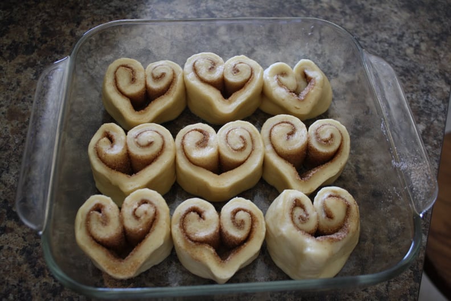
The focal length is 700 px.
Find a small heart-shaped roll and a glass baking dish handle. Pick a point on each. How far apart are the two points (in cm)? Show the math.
Small heart-shaped roll: at (125, 233), depth ≈ 41.7 cm
Glass baking dish handle: at (41, 145), depth ≈ 42.9 cm
Difference across the image ≈ 7.4 cm
Depth difference = 42.9 - 41.7 = 1.2 cm
Distance = sqrt(difference across the image^2 + depth difference^2) = sqrt(7.4^2 + 1.2^2) = 7.5 cm
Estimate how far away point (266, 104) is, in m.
0.49
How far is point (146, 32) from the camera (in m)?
0.50
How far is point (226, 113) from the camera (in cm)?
47.1
